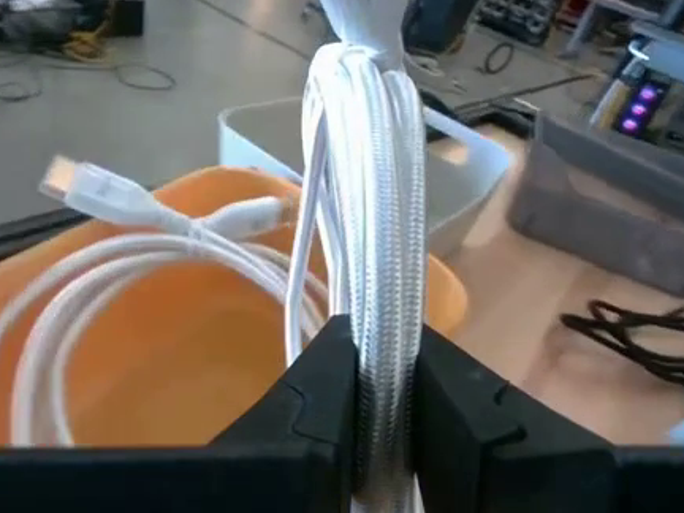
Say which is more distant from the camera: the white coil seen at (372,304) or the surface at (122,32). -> the surface at (122,32)
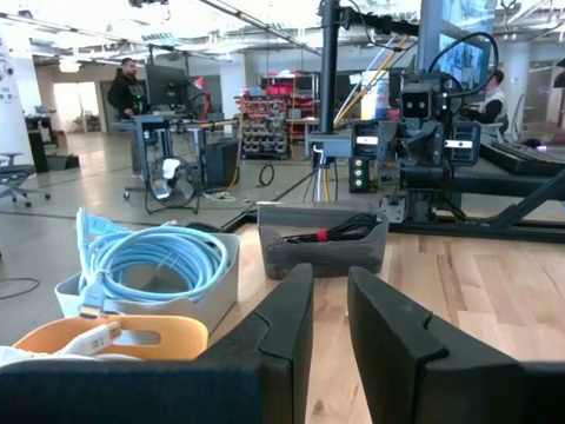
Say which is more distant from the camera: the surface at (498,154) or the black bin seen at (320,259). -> the surface at (498,154)
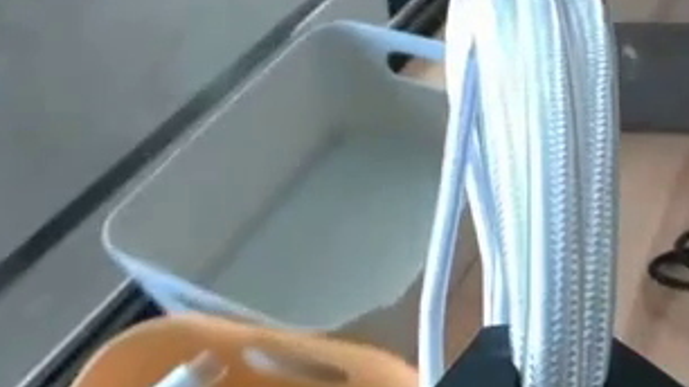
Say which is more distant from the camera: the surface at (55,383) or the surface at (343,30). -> the surface at (343,30)
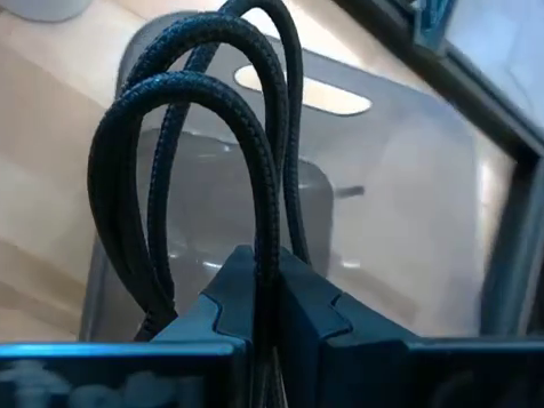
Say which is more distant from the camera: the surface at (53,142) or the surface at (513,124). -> the surface at (513,124)
